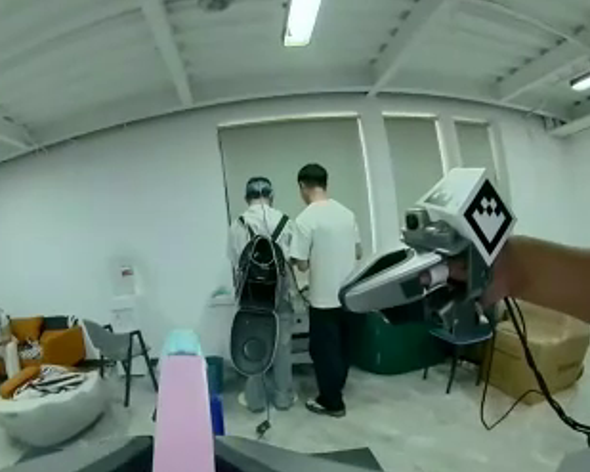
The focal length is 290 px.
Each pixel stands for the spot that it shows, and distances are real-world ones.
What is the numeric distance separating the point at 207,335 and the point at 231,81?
2.792 m

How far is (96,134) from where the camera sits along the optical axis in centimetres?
288.4

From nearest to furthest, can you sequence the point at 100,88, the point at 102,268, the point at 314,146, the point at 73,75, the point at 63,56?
the point at 63,56 → the point at 73,75 → the point at 100,88 → the point at 102,268 → the point at 314,146

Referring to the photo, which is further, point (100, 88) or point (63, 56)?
point (100, 88)

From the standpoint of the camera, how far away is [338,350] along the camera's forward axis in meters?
2.103

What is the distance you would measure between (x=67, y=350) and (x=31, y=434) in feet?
5.213

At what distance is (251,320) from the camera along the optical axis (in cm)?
196.0

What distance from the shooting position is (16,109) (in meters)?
2.061

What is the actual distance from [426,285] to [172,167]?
322.8cm

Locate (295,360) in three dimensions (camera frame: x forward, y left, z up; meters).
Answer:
(2.767, -0.050, -1.213)

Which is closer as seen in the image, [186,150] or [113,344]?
[113,344]

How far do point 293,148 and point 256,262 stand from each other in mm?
1857

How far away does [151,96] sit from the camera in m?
2.812

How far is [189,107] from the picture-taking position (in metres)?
2.901

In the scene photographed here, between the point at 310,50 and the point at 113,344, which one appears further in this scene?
the point at 310,50

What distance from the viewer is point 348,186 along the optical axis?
3.496 metres

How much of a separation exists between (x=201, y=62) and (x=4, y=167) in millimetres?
2946

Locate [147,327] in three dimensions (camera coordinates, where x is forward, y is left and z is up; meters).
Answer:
(2.894, 1.647, -1.043)

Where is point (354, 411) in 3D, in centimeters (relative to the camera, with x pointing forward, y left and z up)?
(207.0, -53.5, -130.7)

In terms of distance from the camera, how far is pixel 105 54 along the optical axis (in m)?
1.983

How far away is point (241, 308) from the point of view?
6.434ft

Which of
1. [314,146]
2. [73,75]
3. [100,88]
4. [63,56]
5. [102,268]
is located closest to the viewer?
[63,56]

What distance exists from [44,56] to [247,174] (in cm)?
229.4
